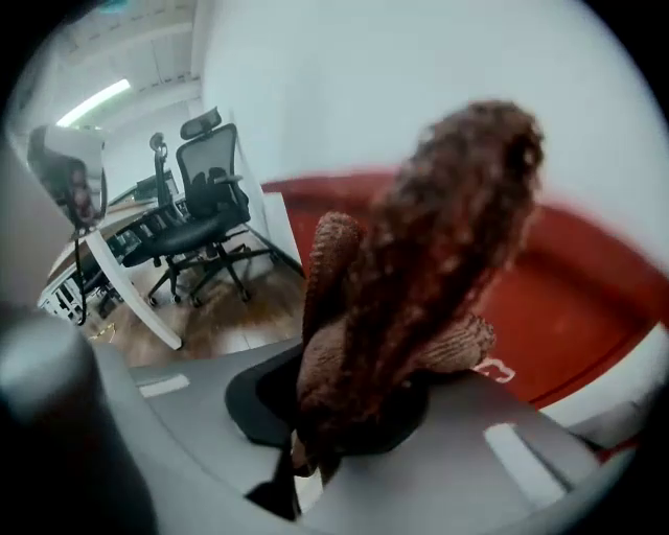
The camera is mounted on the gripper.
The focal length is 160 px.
Q: What is the distance between the camera and the spot at (217, 333) (m)? No need to be exact. Answer in JSON.
A: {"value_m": 0.63}
Q: What is the distance between the camera and the spot at (274, 309) (m)? No need to be exact. Answer in JSON.
A: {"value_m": 0.73}
Q: What is the distance between the camera and the spot at (213, 200) (m)? No need to be exact. Answer in JSON.
A: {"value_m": 0.82}
Q: What is the distance between the camera and the spot at (228, 297) (m)? No need to be exact. Answer in JSON.
A: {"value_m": 0.82}
Q: What is the distance between the camera and the spot at (210, 182) (m)? No need to be exact. Answer in JSON.
A: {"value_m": 0.77}
